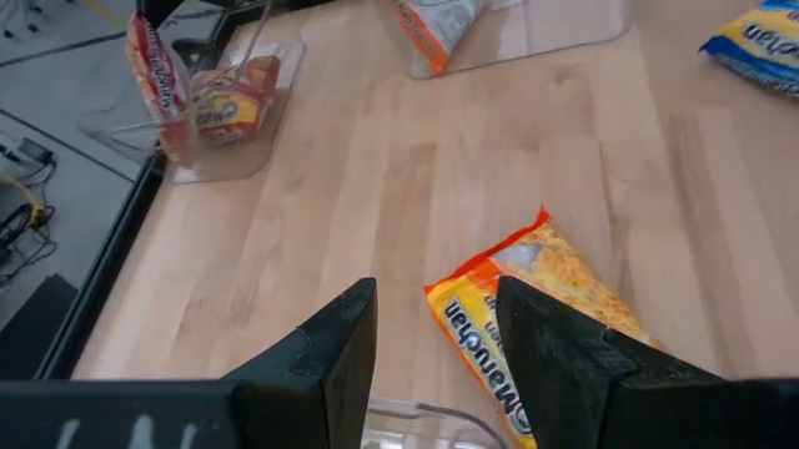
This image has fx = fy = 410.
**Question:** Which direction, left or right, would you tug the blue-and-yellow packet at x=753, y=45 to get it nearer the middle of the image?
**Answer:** left

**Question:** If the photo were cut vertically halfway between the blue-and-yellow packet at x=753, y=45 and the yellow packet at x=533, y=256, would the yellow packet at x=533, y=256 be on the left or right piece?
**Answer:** left

